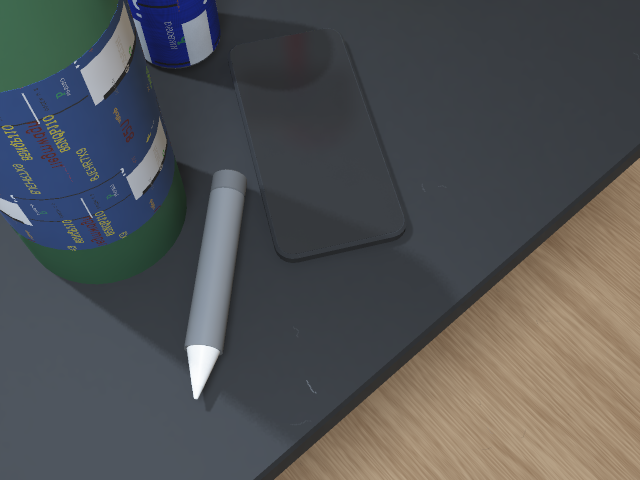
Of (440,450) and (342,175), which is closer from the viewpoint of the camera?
(342,175)

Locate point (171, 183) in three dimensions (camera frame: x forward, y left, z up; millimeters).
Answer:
(358, 73, 28)

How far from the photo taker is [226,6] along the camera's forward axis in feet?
1.528

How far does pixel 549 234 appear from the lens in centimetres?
41.6

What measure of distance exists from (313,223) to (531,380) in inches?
30.48

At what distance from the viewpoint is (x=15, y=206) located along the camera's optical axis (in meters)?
0.308

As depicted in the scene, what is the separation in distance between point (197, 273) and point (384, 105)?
0.154 m

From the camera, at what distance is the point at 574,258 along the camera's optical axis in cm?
115.1

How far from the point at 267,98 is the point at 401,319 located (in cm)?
15.2

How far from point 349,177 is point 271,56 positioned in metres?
0.097

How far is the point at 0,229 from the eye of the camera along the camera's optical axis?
391mm

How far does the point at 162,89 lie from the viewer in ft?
1.427

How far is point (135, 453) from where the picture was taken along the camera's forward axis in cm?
33.8

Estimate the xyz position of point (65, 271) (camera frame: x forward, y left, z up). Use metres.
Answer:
(0.366, 0.129, -0.016)

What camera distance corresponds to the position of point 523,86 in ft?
1.438

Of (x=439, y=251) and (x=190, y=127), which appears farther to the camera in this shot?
(x=190, y=127)
